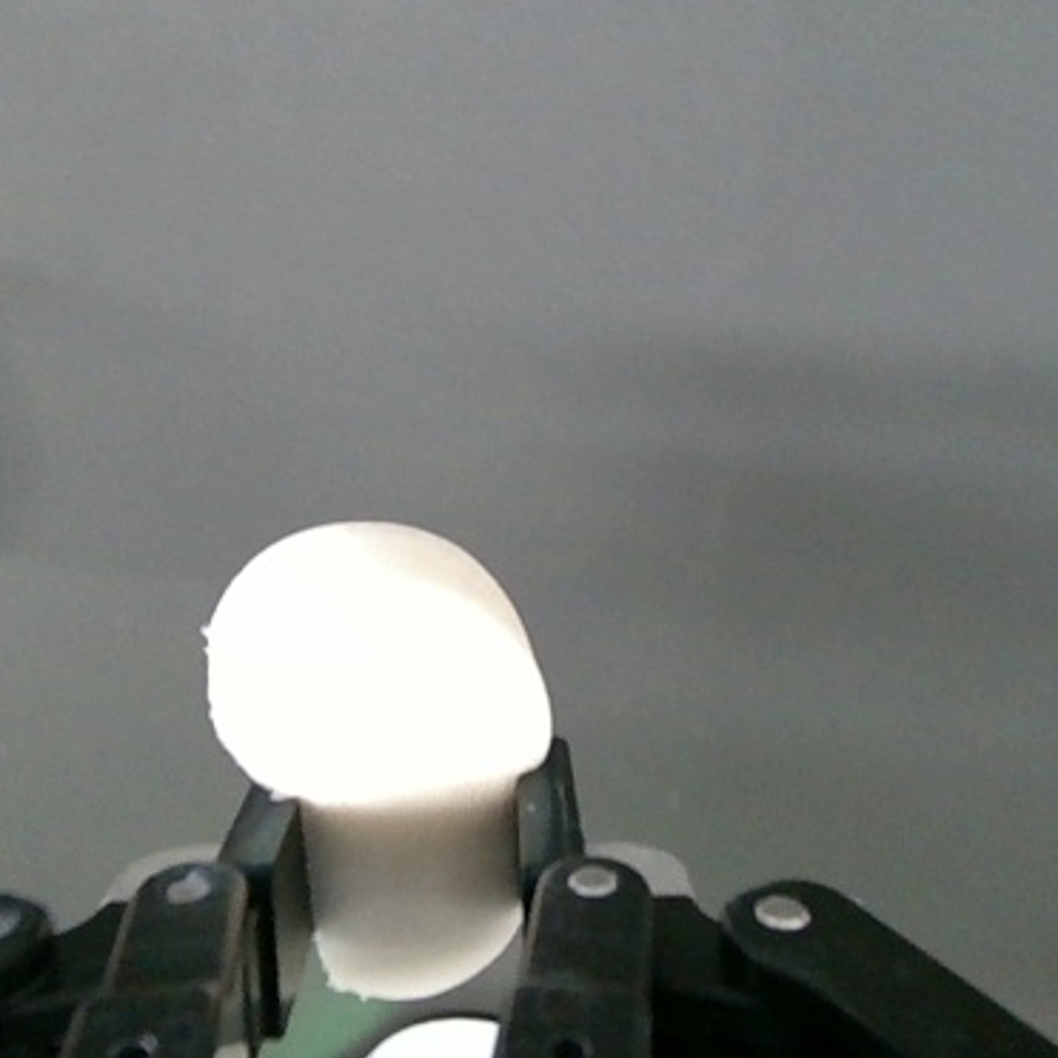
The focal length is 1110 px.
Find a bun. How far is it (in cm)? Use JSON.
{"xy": [369, 671], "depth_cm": 15.7}
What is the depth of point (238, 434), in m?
0.544
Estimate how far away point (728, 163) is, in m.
0.480
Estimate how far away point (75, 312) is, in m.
0.530
